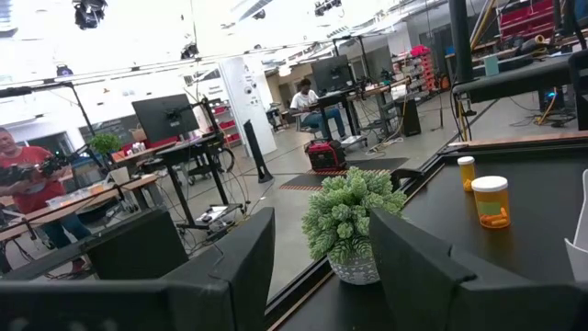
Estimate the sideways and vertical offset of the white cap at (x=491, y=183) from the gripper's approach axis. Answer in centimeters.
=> right by 27.7 cm, then down by 11.5 cm
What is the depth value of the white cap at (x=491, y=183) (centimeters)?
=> about 43.8 cm
